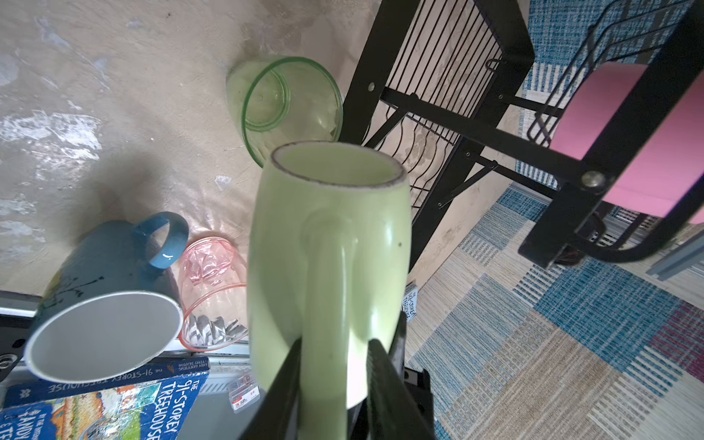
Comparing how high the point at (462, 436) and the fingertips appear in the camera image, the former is lower.
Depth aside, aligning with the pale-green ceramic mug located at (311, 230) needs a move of 0.9 cm to the left and 4.9 cm up.
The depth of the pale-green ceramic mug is 7.8 cm.
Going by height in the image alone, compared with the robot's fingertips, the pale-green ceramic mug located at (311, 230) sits higher.
